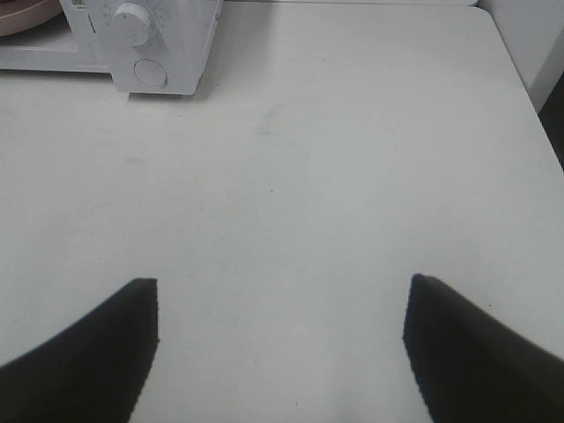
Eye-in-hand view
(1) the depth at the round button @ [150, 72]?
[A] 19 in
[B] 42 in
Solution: [A] 19 in
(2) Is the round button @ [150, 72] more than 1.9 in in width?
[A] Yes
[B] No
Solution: [B] No
